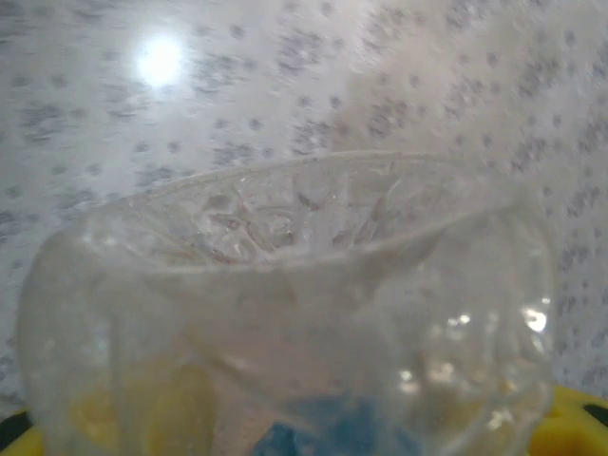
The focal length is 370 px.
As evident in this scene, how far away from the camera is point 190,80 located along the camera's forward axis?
0.363m

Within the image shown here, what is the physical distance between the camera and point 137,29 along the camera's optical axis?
339 mm

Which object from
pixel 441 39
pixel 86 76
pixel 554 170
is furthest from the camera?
pixel 554 170

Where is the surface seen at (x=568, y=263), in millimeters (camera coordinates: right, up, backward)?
(369, -50, -523)

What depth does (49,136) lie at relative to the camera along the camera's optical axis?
1.203 feet

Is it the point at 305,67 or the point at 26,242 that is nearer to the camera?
the point at 305,67

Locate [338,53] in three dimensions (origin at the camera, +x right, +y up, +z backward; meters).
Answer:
(0.030, 0.176, -0.373)

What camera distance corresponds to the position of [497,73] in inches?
15.93

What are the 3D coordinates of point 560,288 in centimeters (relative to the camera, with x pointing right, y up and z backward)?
(37.0, -8.8, -54.0)

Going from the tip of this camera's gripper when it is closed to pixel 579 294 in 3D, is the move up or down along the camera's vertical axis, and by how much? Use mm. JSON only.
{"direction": "down", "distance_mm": 64}

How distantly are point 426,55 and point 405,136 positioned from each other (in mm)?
84

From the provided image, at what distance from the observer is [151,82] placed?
1.177 feet

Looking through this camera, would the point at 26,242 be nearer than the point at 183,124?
No

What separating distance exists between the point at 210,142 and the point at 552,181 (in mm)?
420

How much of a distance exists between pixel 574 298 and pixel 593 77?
31.6 cm

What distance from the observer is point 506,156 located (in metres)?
0.444

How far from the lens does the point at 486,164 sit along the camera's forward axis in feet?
1.453

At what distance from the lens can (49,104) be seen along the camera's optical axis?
1.164 ft

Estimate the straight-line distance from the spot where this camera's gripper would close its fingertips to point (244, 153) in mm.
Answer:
335

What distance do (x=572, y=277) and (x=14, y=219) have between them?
2.354 ft

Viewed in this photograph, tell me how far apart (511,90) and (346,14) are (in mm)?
206

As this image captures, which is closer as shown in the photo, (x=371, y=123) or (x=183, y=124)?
(x=183, y=124)

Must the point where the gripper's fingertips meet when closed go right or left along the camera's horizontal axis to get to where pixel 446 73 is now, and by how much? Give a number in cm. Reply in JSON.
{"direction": "right", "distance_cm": 14.6}

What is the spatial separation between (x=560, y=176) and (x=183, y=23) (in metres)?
0.468

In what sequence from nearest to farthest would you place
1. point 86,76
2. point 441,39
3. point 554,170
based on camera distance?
point 86,76, point 441,39, point 554,170

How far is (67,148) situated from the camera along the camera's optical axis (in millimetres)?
373

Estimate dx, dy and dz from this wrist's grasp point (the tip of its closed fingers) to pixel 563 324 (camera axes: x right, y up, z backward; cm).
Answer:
(39.5, -11.4, -48.0)
